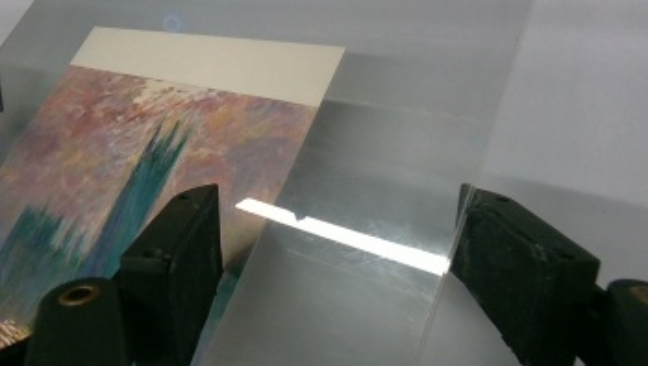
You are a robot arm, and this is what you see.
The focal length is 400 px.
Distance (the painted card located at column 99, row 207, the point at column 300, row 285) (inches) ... 3.2
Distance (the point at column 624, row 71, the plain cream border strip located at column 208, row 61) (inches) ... 5.1
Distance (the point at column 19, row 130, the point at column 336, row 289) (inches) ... 6.4
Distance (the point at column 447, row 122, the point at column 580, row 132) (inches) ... 1.6
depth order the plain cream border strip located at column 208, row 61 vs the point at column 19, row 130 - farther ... point at column 19, row 130
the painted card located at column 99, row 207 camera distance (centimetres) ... 13.0
